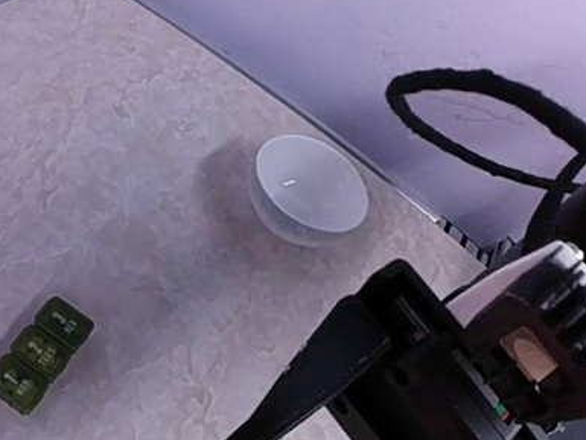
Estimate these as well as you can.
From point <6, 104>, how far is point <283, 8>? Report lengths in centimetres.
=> 37.5
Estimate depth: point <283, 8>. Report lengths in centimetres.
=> 68.2
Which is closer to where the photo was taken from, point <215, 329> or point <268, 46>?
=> point <215, 329>
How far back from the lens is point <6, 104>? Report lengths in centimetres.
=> 48.5
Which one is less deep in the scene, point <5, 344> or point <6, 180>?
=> point <5, 344>
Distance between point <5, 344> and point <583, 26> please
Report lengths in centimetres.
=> 65.0
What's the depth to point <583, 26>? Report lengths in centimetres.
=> 52.4
